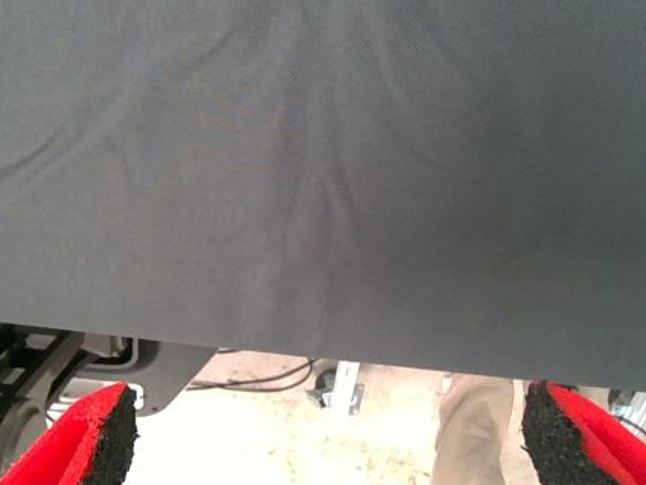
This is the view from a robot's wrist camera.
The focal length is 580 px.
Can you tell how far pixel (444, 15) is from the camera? 0.197 metres
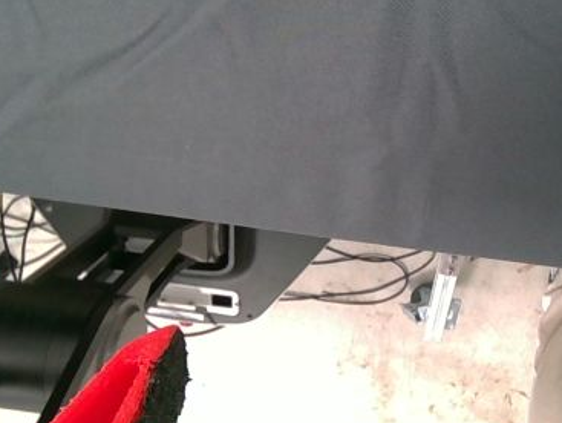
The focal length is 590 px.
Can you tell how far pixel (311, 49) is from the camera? 0.222 metres
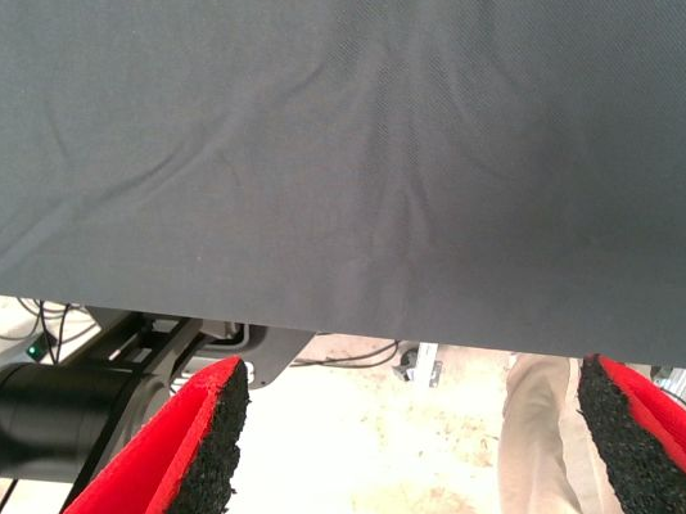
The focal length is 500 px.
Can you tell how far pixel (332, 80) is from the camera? 0.201 metres
